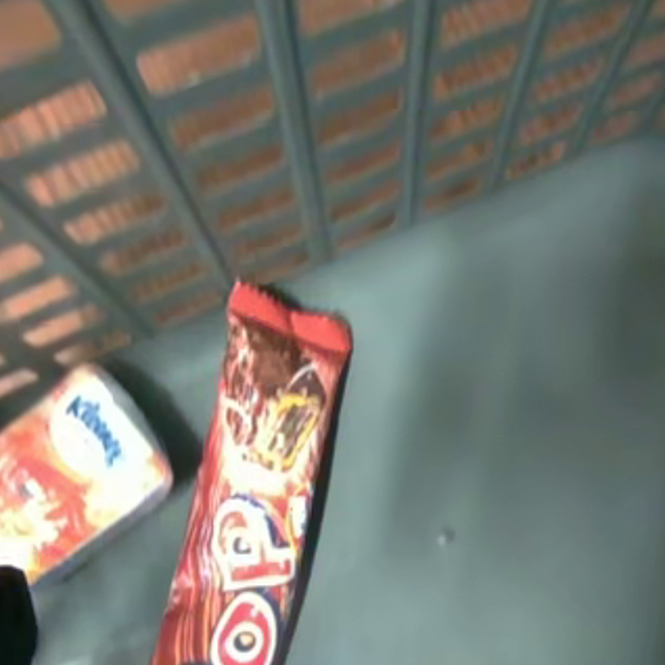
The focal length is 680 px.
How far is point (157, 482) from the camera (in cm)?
23.7
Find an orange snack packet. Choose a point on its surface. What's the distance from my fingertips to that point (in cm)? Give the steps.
Where the fingertips would meet: pixel (354, 607), depth ≈ 9.5 cm
Orange snack packet: pixel (47, 475), depth ≈ 23.2 cm
Ahead = object depth - fingertip depth = 23.2 - 9.5 = 13.7 cm
Right of the fingertips ≈ -10.7 cm
Down from the fingertips ≈ 0.4 cm
Straight-line distance = √(ahead² + right² + down²) = √(13.7² + (-10.7)² + 0.4²) = 17.4 cm
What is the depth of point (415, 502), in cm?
26.3
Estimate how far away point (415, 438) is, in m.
0.268
